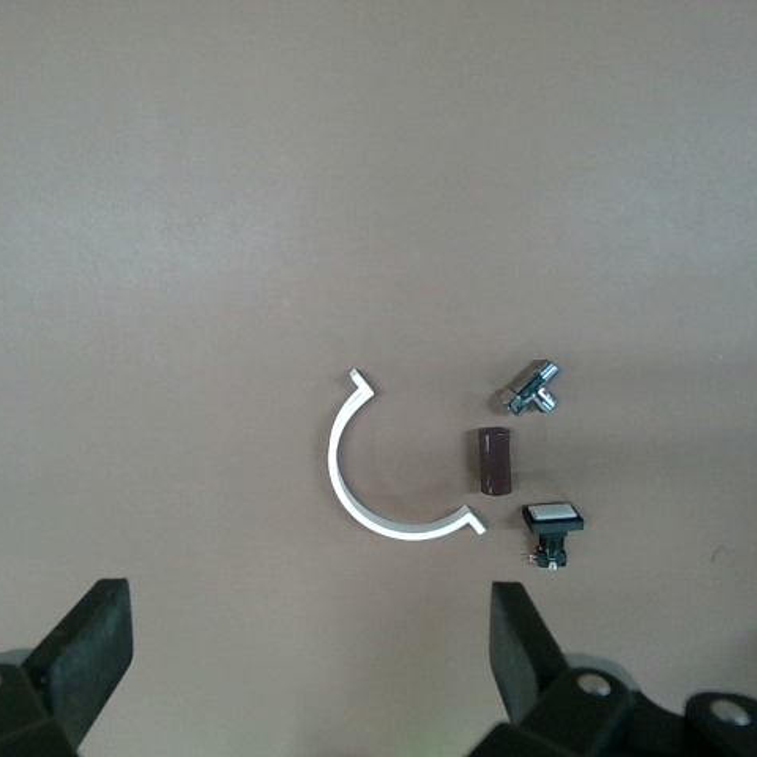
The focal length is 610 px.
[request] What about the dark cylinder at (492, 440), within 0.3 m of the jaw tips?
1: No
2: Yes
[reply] 1
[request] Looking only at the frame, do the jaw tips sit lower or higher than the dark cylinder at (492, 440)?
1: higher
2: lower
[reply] 2
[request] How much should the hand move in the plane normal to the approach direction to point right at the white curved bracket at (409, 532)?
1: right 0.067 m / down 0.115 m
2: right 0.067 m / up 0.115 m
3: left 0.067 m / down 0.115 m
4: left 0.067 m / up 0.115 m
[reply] 1
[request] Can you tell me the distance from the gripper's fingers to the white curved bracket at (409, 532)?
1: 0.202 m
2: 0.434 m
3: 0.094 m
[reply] 2
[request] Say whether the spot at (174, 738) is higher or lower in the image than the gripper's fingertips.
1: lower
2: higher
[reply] 1
